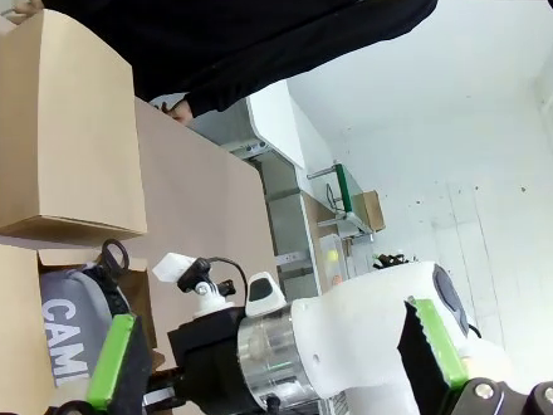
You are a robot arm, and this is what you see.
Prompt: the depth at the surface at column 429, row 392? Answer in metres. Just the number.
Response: 0.11

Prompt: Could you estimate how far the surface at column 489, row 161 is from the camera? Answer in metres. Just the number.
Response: 3.25

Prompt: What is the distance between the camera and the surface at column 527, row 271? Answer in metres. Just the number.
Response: 3.03

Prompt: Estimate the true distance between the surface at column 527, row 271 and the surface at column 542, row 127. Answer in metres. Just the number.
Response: 1.13

